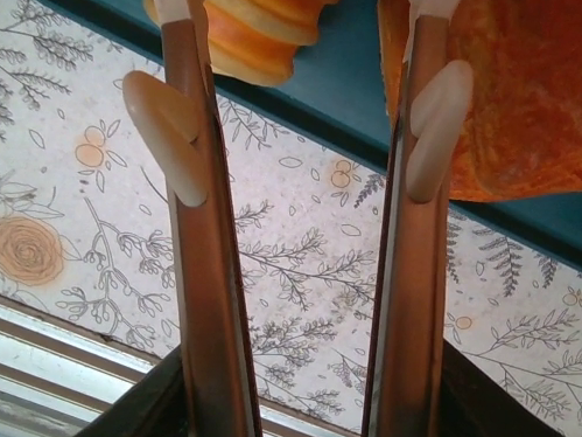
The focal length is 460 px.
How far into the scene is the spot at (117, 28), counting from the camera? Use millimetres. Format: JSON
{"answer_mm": 181}
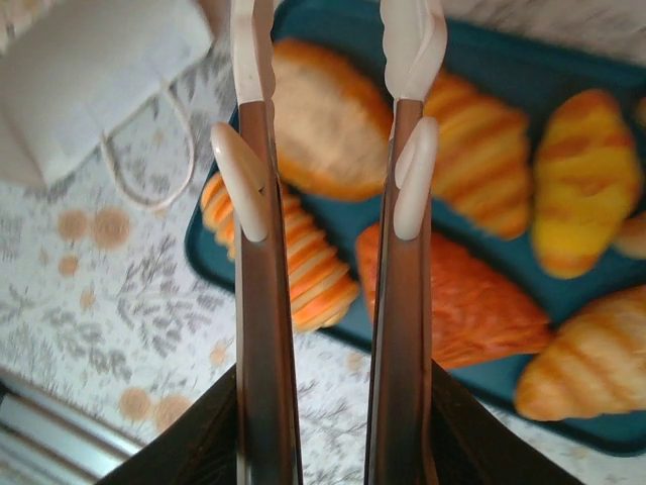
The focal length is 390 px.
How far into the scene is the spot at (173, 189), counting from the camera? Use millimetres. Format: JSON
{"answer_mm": 352}
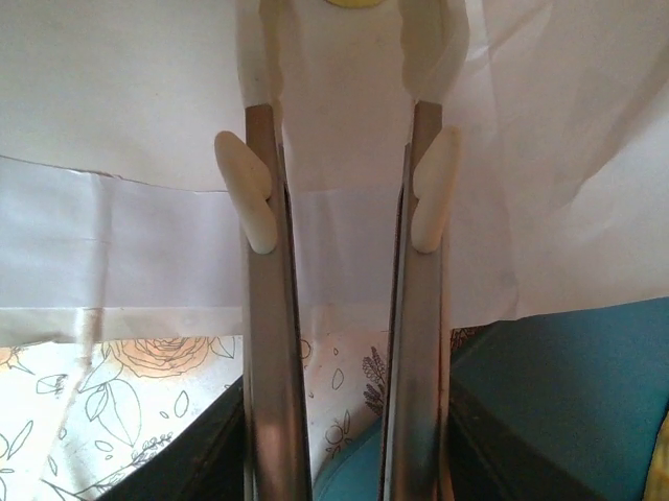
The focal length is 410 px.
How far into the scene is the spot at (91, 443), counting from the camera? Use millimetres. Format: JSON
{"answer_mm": 141}
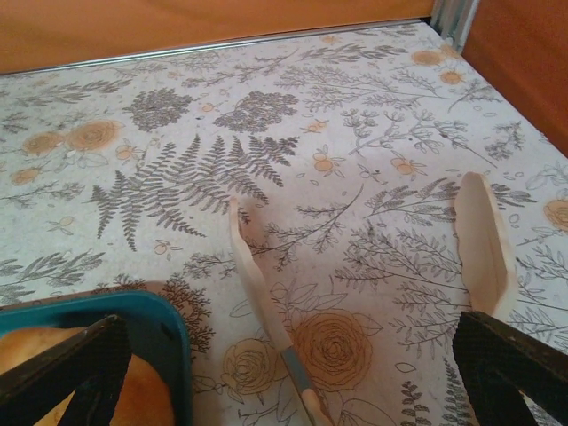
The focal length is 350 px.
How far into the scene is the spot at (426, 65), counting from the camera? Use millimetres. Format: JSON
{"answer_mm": 330}
